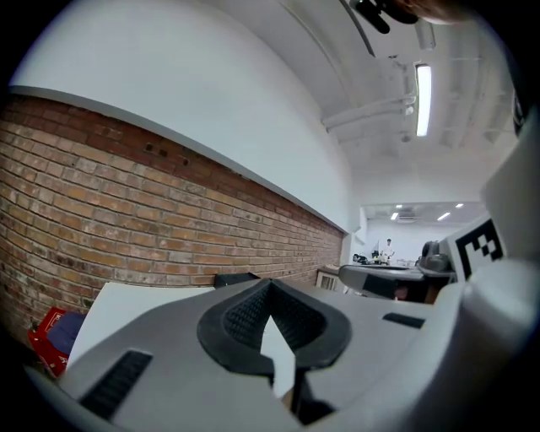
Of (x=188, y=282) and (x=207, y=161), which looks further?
(x=207, y=161)

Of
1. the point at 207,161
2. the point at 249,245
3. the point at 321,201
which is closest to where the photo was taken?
the point at 207,161

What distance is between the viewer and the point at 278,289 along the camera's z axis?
94 millimetres

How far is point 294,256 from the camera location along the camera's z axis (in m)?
1.223

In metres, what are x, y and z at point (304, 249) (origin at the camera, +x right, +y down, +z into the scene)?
(0.376, 0.375, 1.362)

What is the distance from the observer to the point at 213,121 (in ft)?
1.688

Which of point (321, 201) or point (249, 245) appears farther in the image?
point (321, 201)

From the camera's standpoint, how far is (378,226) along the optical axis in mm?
5456

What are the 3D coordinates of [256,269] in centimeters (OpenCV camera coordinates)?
(-10.2, 39.1, 87.7)

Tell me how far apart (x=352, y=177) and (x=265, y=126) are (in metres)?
3.000

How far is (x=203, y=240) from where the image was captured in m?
0.626

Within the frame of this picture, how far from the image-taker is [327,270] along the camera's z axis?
5.354ft

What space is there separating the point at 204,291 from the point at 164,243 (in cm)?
31.7

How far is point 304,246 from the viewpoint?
1.363 meters

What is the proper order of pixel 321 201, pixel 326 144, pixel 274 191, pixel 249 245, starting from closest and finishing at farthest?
1. pixel 249 245
2. pixel 274 191
3. pixel 321 201
4. pixel 326 144

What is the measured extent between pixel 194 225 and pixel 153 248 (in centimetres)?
22.7

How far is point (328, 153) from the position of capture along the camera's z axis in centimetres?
164.5

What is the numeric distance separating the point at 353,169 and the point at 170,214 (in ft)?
12.228

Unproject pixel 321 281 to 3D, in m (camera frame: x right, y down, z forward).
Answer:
(0.704, 0.915, 1.588)

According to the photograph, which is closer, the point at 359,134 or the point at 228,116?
the point at 228,116

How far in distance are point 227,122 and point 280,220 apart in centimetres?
80.1

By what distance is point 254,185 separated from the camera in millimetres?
878

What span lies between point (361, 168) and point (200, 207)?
362.1 cm
